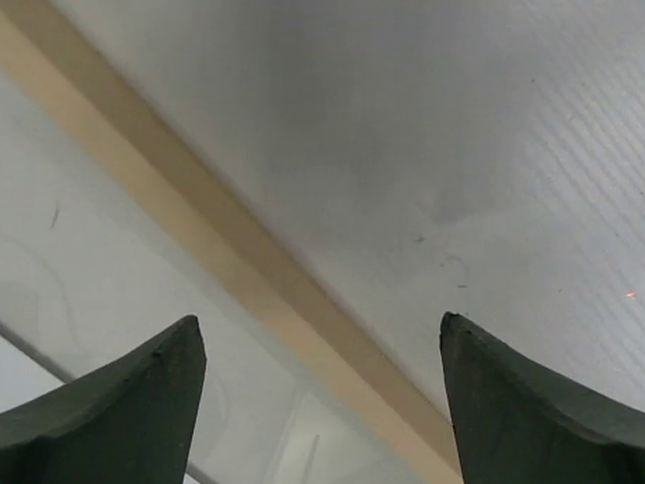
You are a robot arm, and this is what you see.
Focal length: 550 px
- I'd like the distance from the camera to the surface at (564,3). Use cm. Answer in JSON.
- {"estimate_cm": 13.6}
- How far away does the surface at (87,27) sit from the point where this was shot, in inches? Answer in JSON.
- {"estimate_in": 6.4}
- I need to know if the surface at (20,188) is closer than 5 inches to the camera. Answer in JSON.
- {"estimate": false}
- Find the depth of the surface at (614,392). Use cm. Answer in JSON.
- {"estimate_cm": 19.1}
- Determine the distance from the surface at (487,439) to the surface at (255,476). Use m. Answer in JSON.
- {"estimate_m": 0.182}
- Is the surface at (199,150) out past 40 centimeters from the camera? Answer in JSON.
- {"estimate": false}
